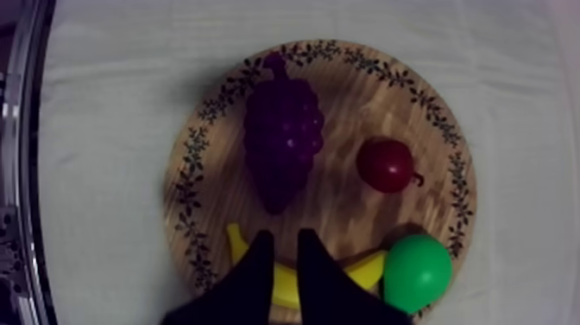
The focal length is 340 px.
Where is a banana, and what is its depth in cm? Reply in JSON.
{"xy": [367, 270], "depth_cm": 29.0}
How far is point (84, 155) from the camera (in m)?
0.28
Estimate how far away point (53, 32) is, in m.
0.27
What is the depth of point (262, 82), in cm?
27.7
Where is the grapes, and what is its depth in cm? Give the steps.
Position in the image: (283, 138)
Edges: (244, 133), (321, 133)
Span in the image = 321 - 244 = 77 px
Real span ≈ 6.3 cm
Depth = focal length · real span / span in the image = 340 · 6.3 / 77 = 27.8 cm
